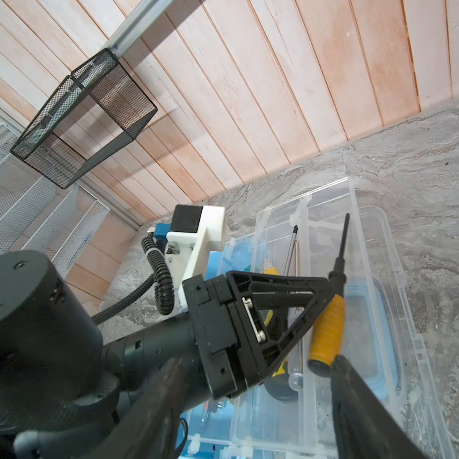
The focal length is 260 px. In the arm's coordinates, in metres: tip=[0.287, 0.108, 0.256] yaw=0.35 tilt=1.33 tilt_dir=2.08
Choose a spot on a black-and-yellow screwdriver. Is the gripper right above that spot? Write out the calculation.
Black-and-yellow screwdriver: pixel (327, 338)
Where the gripper would land: (398, 454)
Error right in the image: about -0.001 m
Error up in the image: about 0.048 m
Image right, in the arm's axes = (cos(yaw), sin(yaw)) = (cos(0.35), sin(0.35)) = (0.939, 0.343)
Image up, in the arm's axes = (-sin(yaw), cos(yaw)) = (-0.343, 0.939)
Move = error right * image right + error up * image up = -0.001 * (0.939, 0.343) + 0.048 * (-0.343, 0.939) = (-0.017, 0.045) m
Target = tip + move = (0.287, 0.108) + (-0.017, 0.045) = (0.270, 0.153) m
Length of the move = sqrt((-0.017)^2 + 0.045^2) = 0.048 m
Lined up (within 0.02 m)? 0.048 >= 0.02, so no
